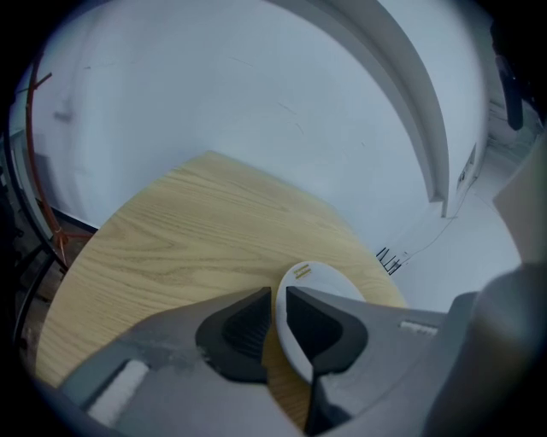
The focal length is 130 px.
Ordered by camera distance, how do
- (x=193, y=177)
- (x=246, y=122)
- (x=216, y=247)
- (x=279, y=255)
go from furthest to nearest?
(x=246, y=122)
(x=193, y=177)
(x=279, y=255)
(x=216, y=247)

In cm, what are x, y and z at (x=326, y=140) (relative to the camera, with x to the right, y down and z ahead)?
(19.7, -31.1, 42.9)

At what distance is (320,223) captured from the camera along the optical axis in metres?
0.329

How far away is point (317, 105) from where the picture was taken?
0.344m

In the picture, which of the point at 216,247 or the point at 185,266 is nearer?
the point at 185,266

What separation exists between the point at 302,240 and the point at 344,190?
0.495 meters

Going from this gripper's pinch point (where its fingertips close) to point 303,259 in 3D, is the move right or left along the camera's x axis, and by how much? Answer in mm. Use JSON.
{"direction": "right", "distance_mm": 35}

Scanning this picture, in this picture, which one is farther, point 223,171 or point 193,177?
point 223,171

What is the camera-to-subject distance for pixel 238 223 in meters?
0.181

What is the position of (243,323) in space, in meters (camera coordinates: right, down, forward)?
(-0.019, 0.061, 0.064)

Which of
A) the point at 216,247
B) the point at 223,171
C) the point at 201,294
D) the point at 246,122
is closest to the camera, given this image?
the point at 201,294

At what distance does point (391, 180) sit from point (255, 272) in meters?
0.885

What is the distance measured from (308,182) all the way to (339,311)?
1.744 ft

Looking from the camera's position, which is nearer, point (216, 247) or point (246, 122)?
point (216, 247)

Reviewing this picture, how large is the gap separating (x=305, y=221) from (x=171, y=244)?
0.254 m

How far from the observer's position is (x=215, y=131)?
13.98 inches

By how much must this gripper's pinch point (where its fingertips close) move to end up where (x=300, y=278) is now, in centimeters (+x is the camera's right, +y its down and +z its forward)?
(2.1, 1.3, 3.1)

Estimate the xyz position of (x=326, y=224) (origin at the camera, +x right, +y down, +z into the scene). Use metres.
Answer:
(0.141, 0.008, 0.345)

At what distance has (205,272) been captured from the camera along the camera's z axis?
10.6 centimetres

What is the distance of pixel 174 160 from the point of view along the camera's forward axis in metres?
0.378

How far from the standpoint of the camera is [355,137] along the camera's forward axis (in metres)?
0.429

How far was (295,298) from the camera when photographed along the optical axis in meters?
0.091

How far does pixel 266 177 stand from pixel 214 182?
21.4cm

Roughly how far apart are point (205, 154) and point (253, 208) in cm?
27.0

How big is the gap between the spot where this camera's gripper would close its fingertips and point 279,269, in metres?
0.043

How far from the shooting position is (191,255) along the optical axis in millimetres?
110

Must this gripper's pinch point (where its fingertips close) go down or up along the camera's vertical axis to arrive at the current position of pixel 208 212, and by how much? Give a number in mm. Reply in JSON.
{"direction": "up", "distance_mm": 66}
